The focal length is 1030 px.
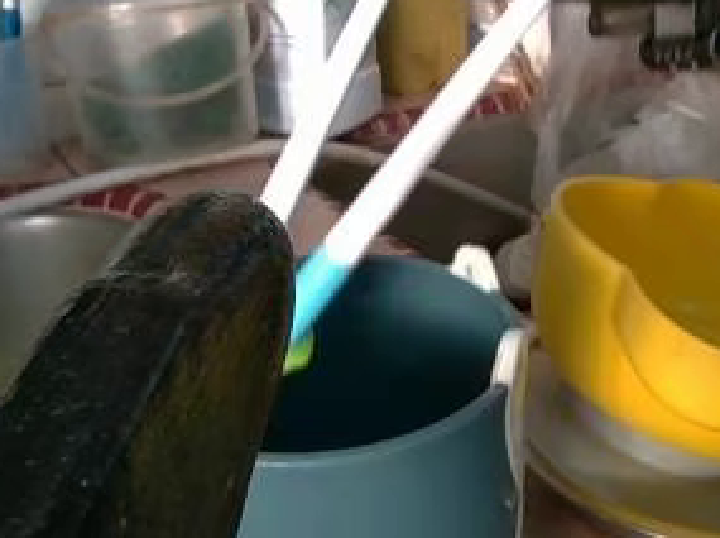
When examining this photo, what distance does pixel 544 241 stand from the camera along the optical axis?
0.29 meters

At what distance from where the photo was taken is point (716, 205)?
344mm

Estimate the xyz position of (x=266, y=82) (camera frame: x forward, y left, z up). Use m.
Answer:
(0.642, 0.057, 0.117)

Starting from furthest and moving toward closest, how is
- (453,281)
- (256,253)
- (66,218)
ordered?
(66,218) → (453,281) → (256,253)

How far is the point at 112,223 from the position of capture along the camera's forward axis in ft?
1.91

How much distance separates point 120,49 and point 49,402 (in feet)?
1.70

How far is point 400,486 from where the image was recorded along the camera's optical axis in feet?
0.62

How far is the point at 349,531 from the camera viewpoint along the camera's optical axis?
0.19 metres

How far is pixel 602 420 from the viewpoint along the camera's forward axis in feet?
0.94

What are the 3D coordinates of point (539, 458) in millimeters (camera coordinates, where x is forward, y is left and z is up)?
(289, -51, -54)

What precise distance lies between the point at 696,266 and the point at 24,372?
300 millimetres

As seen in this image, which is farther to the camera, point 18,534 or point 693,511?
point 693,511

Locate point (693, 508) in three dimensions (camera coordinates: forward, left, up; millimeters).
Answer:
(272, -91, -66)

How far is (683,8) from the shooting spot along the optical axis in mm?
231

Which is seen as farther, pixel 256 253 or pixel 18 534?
pixel 256 253

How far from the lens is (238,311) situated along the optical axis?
86 mm

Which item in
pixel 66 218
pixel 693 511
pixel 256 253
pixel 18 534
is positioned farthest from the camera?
pixel 66 218

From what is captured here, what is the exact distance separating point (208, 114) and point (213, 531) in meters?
0.52

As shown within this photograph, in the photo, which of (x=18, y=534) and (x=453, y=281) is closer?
(x=18, y=534)

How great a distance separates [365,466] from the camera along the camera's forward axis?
0.607 feet
